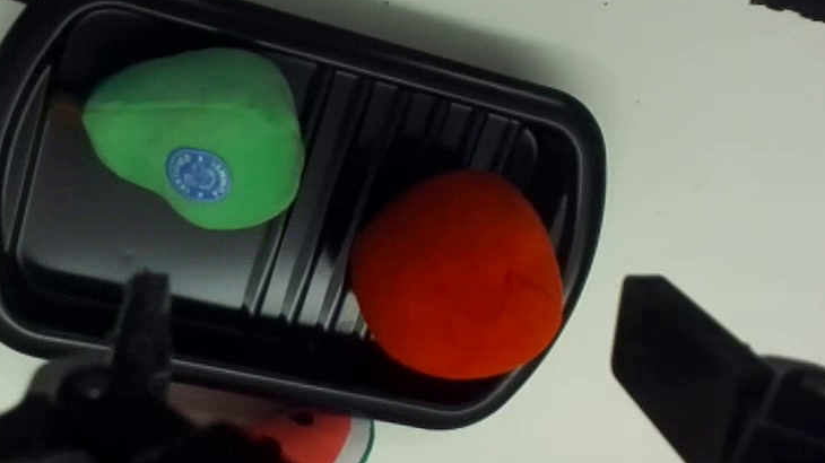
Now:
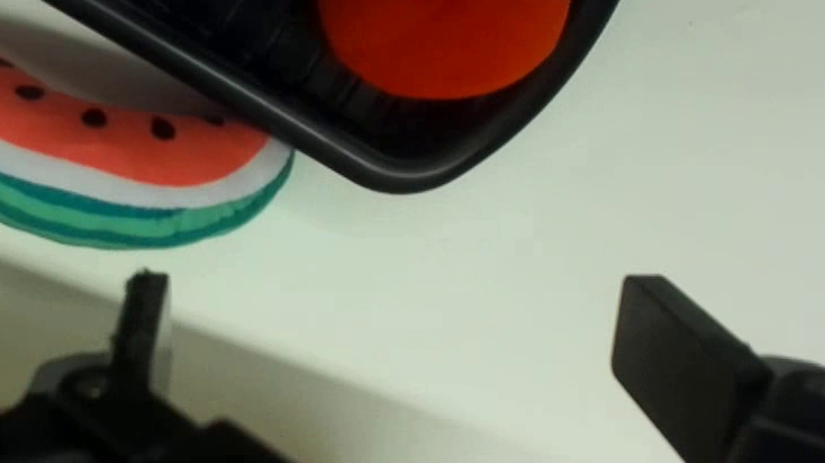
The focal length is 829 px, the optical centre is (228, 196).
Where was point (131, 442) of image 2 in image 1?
on the gripper
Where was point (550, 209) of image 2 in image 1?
[586, 383]
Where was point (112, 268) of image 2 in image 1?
out of view
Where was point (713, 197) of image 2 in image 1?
hidden
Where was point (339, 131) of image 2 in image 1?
[405, 400]
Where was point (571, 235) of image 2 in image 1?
[608, 396]
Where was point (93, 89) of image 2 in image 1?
[201, 409]
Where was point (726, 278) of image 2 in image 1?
hidden
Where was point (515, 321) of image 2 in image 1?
out of view
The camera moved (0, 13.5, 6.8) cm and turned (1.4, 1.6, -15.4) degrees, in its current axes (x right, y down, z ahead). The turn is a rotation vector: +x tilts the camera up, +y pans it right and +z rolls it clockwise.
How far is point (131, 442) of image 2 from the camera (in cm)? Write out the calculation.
Same point in image 1: it moves with the camera, so can't triangulate
Depth ≈ 10.1 cm
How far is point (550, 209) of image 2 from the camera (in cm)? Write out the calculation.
Same point in image 1: (586, 383)
Lens distortion: small
Corrected for the turn = (586, 383) rotated by (-1.4, -1.6, 15.4) degrees = (497, 487)
Disparity in y = 487 − 209 = 278 px
Pixels from centre = 487 − 196 = 291 px
Depth = (focal length × move down − pixels from centre × move ahead) ÷ disparity = (829 × 13.5 − 291 × 6.8) ÷ 278 = (11191.5 − 1978.8) ÷ 278 = 9212.7 ÷ 278 = 33.1 cm
